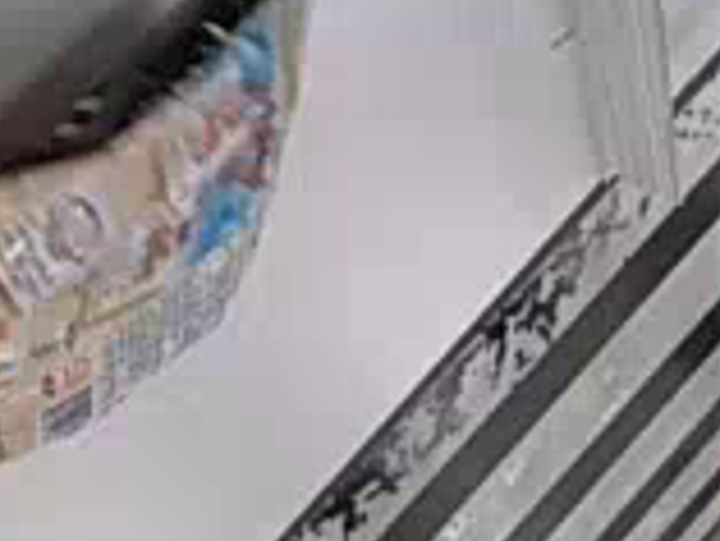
1. Need depth of the spot at x=126, y=20 from the camera.
[A] 31 cm [B] 54 cm
A
2. Work out how far the spot at x=126, y=20 is from the spot at x=456, y=107.
[A] 35 cm [B] 20 cm [C] 12 cm
B
3. how far past the spot at x=71, y=25 is the spot at x=369, y=405, depth-wise
[A] 27 cm [B] 59 cm [C] 127 cm [D] 13 cm
A
